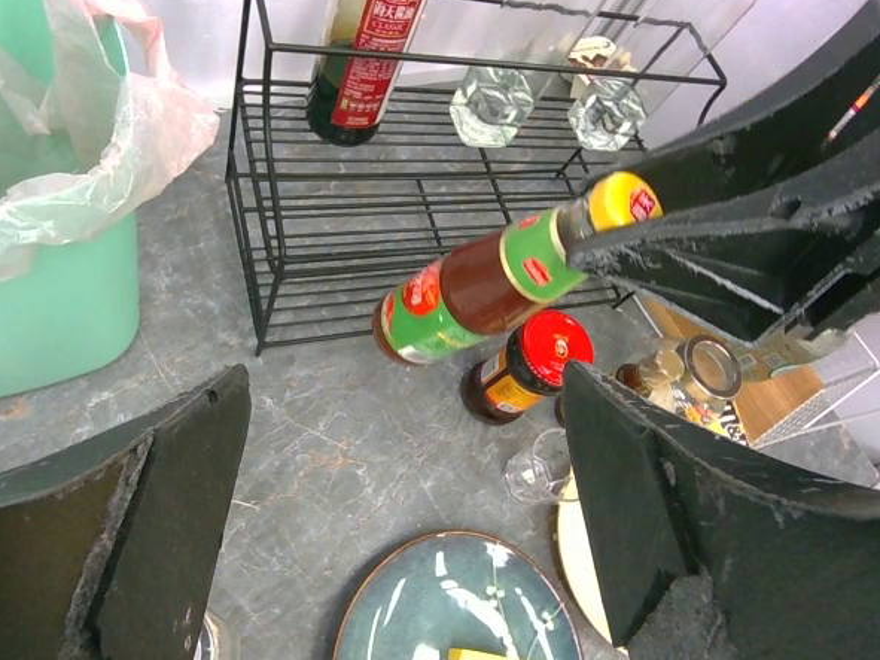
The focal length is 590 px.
How long is a straight line from the fingertips to the bin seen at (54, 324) (m)? Digits only.
0.321
Operator check: the blue plate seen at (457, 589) left or right of TCP?
right
Is the bottle seen at (481, 291) leftwards compared to the claw?
nope
Give the along-axis distance from the fingertip plane to the bottle seen at (481, 291). Give it in m. Digits only.
0.112
distance camera the blue plate
Give it in m. Digits only.
0.486
